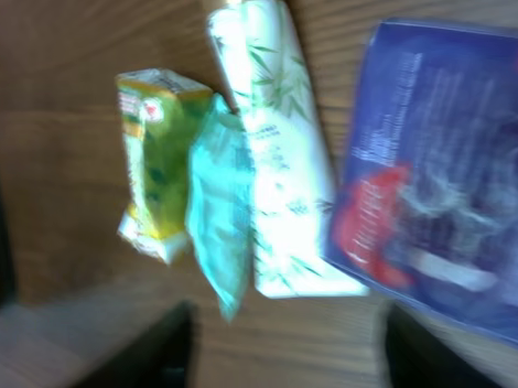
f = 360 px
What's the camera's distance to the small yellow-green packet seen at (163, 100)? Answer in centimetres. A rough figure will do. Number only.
22
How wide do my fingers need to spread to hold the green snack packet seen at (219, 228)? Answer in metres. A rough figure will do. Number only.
0.04
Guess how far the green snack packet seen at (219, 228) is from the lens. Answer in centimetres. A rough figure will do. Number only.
22
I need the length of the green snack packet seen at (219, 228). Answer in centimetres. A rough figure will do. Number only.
13
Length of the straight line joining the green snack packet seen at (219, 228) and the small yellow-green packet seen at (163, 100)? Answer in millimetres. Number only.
88
